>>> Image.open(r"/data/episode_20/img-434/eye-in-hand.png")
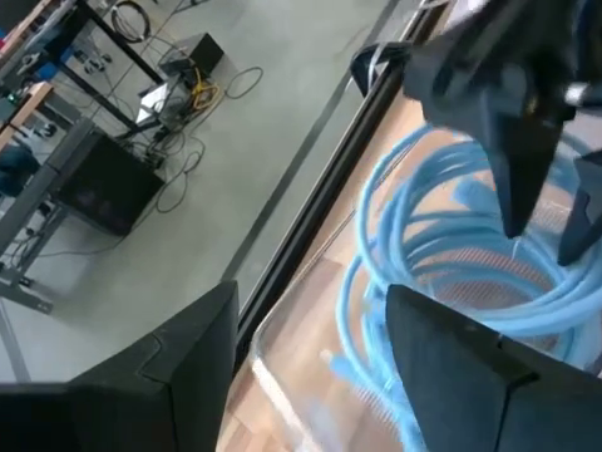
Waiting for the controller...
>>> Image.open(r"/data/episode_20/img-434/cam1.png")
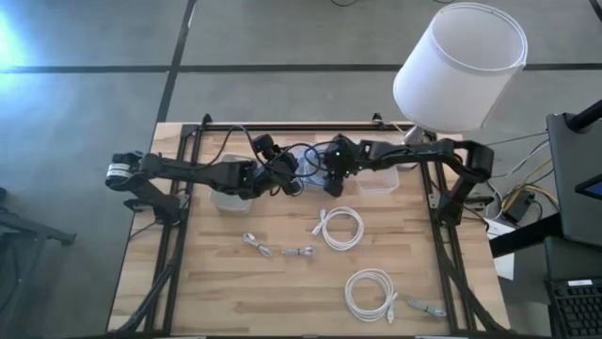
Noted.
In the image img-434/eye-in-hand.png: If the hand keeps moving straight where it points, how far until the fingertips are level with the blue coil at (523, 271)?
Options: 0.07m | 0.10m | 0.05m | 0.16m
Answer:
0.16m
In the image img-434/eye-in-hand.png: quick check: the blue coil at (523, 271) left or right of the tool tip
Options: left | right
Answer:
right
